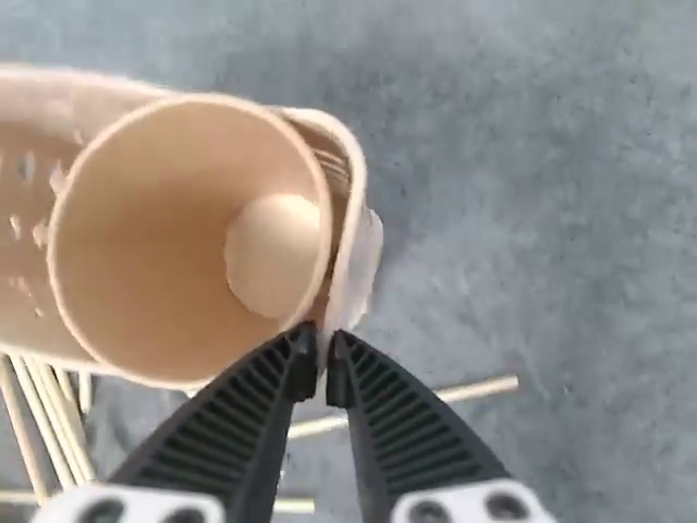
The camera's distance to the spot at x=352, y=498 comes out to 28.1 centimetres.
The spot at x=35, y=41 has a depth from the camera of 29.6 centimetres.
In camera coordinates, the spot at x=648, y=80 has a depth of 28.0 centimetres.
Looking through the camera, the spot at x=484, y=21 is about 28.5 centimetres away.
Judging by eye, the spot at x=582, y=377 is 27.7 centimetres from the camera.
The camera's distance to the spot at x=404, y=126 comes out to 28.5 centimetres.
